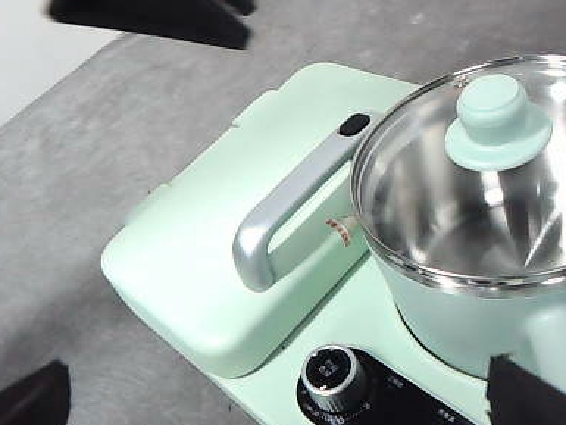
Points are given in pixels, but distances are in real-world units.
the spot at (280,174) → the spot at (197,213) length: 6.6 centimeters
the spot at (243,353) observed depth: 39.8 centimeters
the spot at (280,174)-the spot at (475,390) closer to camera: the spot at (475,390)
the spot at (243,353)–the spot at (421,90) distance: 18.8 centimeters
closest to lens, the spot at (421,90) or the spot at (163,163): the spot at (421,90)
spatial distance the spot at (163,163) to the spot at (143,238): 22.8 centimeters
